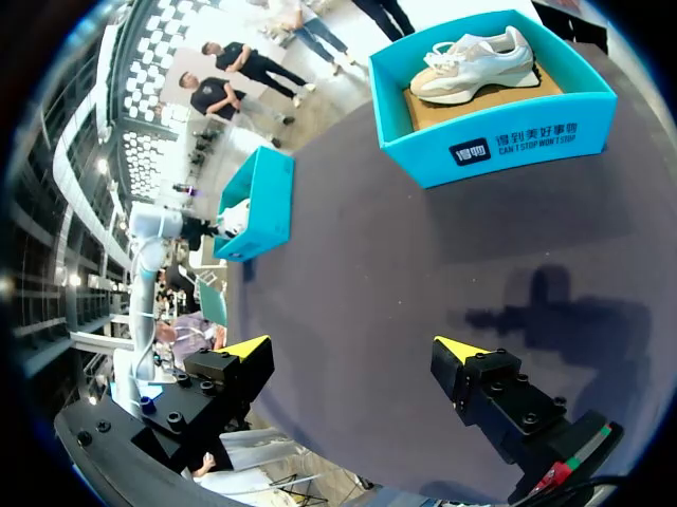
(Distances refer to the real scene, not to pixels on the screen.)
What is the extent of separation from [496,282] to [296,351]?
500 millimetres

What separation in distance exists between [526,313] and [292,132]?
9.694ft

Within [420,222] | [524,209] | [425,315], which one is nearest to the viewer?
[524,209]

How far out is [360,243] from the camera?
0.457 metres

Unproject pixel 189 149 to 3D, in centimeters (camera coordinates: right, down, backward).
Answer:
(-501.5, -339.4, -484.0)

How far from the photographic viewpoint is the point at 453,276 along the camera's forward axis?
1.067ft

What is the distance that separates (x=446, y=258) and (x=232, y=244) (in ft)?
1.984

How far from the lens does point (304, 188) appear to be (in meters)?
0.622

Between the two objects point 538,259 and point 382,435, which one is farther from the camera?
point 382,435

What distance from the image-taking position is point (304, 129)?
225.9 cm

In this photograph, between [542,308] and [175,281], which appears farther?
[175,281]

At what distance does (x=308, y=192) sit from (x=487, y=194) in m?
0.466

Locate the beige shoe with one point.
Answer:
(471, 63)

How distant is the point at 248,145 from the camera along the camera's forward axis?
345.8 centimetres

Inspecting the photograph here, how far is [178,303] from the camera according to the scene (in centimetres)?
373.4

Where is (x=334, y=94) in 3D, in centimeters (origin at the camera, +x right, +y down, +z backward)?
(-20.7, -186.6, -200.1)

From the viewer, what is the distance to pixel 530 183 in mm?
250

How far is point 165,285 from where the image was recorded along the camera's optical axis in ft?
9.495
